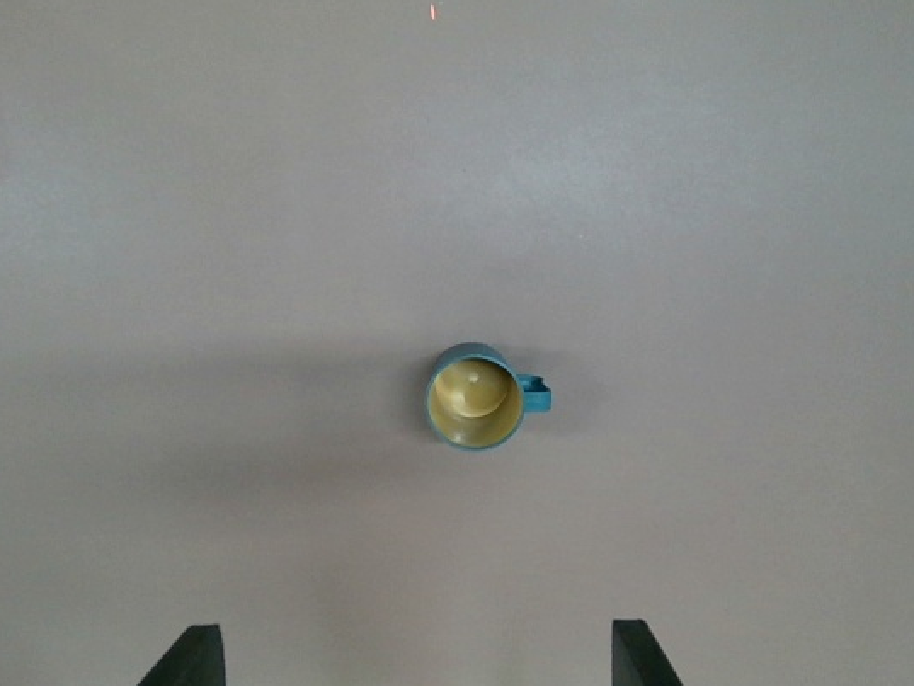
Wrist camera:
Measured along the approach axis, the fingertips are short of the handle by 431 mm.
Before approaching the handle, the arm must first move 80 mm to the right and 12 mm up.
